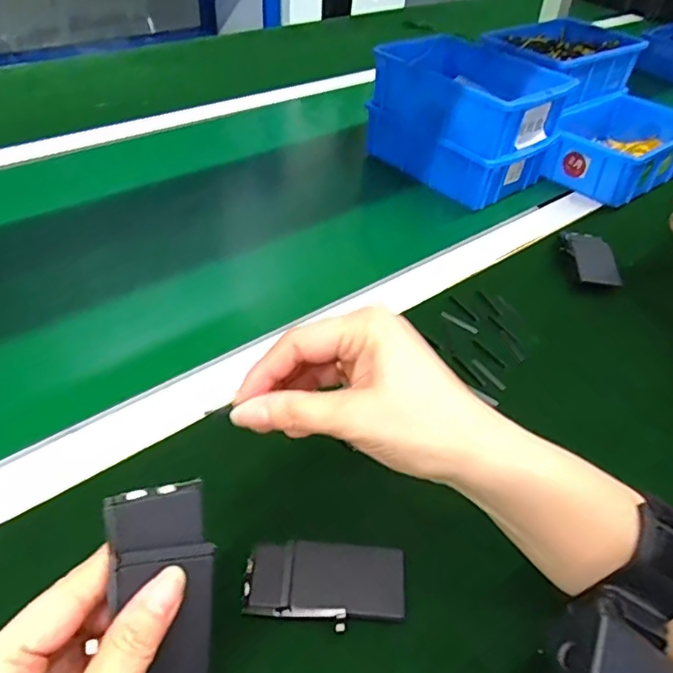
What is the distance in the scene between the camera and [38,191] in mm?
677

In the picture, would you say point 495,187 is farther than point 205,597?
Yes

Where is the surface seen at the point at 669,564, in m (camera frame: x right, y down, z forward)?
(0.141, 0.097, 0.238)

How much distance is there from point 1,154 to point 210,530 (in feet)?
1.824

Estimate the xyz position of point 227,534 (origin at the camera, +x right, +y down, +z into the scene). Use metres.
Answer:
(-0.062, 0.114, 0.323)

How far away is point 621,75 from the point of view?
79.8cm

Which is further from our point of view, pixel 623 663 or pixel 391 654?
pixel 391 654

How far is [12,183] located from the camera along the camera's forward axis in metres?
0.659

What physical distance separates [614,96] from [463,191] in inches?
14.63

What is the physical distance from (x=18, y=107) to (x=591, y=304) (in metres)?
0.757

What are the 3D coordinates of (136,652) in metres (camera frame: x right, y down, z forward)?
(-0.072, 0.114, 0.202)

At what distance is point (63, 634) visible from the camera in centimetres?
20.3

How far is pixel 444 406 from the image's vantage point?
24.1cm

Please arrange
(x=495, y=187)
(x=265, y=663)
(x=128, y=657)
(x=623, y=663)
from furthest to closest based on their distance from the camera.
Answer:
(x=495, y=187), (x=265, y=663), (x=623, y=663), (x=128, y=657)

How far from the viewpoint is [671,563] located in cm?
23.8

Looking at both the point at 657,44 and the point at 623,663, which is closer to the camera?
the point at 623,663

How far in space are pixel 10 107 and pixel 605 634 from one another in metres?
0.869

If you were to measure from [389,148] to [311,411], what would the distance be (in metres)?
0.530

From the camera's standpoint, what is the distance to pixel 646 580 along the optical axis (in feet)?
0.795

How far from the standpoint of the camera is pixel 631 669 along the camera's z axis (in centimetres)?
22.1

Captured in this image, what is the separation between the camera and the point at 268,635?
0.930 feet

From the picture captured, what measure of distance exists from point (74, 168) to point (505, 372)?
1.863 ft

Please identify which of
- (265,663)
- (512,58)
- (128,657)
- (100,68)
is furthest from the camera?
(100,68)
